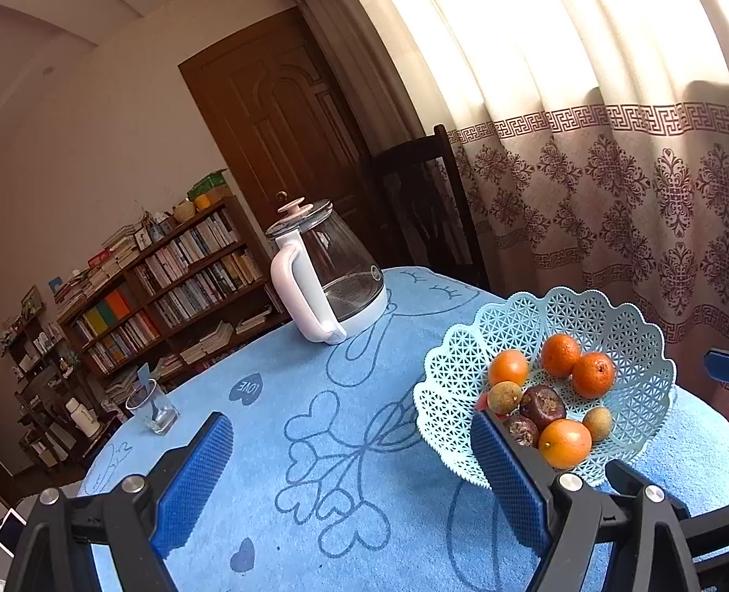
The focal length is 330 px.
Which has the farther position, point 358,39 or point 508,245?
point 358,39

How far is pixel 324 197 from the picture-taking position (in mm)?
1989

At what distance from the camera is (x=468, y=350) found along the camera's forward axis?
30.9 cm

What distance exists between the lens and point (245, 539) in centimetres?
23.4

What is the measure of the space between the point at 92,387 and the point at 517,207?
288.5 cm

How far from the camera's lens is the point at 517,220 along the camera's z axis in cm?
105.5

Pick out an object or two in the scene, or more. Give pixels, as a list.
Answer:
- glass kettle [329,279]
- small glass [153,412]

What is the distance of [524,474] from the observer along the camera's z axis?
7.3 cm

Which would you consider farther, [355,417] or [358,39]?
[358,39]

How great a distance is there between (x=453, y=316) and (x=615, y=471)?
31.4 centimetres

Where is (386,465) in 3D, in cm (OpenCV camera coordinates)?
(2.1, 14.8, 26.4)

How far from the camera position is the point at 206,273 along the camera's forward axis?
184.8 cm

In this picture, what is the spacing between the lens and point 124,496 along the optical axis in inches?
2.21

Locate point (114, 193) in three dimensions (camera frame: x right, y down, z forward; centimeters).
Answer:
(-161.9, -71.0, 165.2)

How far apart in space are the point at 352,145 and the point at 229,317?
4.395 ft

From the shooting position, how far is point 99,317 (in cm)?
179.1

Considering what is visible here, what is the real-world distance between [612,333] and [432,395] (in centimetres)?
17.9

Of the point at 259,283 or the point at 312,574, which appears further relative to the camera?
the point at 259,283
